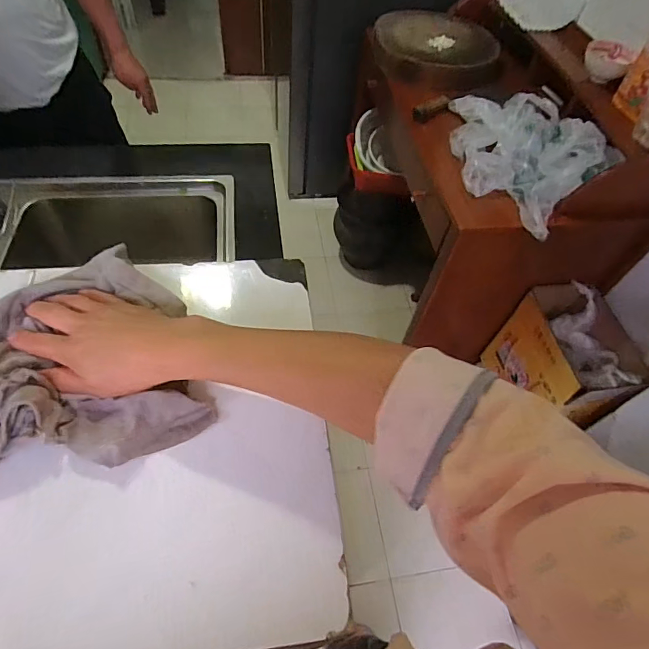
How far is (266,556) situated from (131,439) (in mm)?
122

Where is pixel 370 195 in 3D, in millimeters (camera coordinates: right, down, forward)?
(161, -455, 1541)

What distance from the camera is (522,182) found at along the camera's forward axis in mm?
909

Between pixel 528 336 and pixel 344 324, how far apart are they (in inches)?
26.96

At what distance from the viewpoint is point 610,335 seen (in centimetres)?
105.3

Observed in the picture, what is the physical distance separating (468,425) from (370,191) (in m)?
1.393

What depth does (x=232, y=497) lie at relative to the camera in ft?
0.999

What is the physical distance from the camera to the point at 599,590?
175mm

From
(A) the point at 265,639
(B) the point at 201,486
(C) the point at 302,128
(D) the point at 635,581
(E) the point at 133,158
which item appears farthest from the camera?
(C) the point at 302,128

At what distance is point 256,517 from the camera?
30.0cm

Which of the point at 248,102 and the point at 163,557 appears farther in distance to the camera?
the point at 248,102

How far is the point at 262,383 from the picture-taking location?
0.312 m

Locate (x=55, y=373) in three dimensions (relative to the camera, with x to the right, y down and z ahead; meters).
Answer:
(-0.201, 0.037, 0.326)

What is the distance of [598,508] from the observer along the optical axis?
0.190 metres

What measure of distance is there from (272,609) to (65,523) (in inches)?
5.75

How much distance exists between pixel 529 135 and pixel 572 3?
577 millimetres

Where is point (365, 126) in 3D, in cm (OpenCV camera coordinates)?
(14.0, -67.5, 148.8)

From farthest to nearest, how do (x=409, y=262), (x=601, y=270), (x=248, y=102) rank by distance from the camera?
(x=248, y=102) > (x=409, y=262) > (x=601, y=270)

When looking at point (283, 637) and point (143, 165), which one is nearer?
point (283, 637)

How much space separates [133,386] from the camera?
1.016ft

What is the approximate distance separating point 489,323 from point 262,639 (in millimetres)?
1067

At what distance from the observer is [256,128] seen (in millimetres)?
2199

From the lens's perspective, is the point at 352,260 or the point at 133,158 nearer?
the point at 133,158
